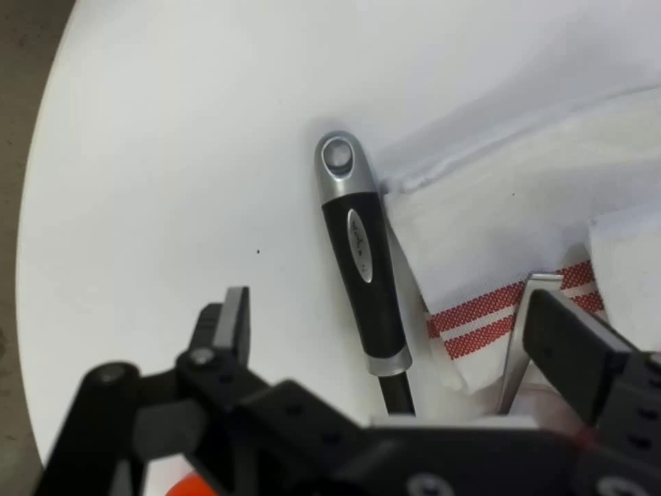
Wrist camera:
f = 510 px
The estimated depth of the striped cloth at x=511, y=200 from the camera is 24.9cm.
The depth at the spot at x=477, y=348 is 25.7cm.
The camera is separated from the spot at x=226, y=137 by 26.7cm.
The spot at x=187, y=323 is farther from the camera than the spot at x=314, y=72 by 4.5cm.
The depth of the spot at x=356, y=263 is 25.8cm.
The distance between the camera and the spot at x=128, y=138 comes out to 26.8cm.
